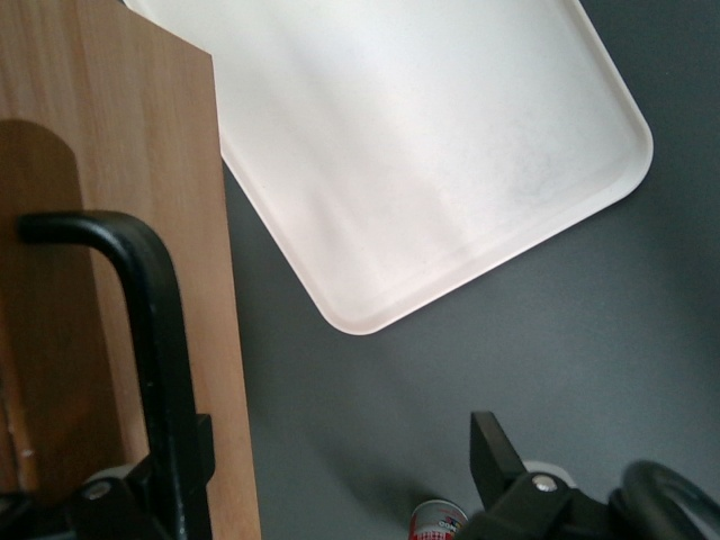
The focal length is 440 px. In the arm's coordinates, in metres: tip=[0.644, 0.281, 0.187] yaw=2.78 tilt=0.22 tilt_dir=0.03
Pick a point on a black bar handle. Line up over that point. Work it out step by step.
Black bar handle: pixel (158, 338)
Where the gripper would land: (405, 284)
Gap right in the image ≈ -0.024 m
Gap up in the image ≈ 0.051 m (as if seen from straight overhead; perspective puts the point's pixel below the landing spot)
Image right, in the arm's axes = (cos(yaw), sin(yaw)) = (cos(2.78), sin(2.78)) = (-0.935, 0.354)
Image up, in the arm's axes = (-sin(yaw), cos(yaw)) = (-0.354, -0.935)
Move = gap right * image right + gap up * image up = -0.024 * (-0.935, 0.354) + 0.051 * (-0.354, -0.935) = (0.004, -0.056) m
Target = tip + move = (0.644, 0.281) + (0.004, -0.056) = (0.648, 0.225) m
Length of the move = sqrt(0.004^2 + (-0.056)^2) = 0.056 m
Lined up before moving (within 0.02 m)? 0.056 >= 0.02, so no
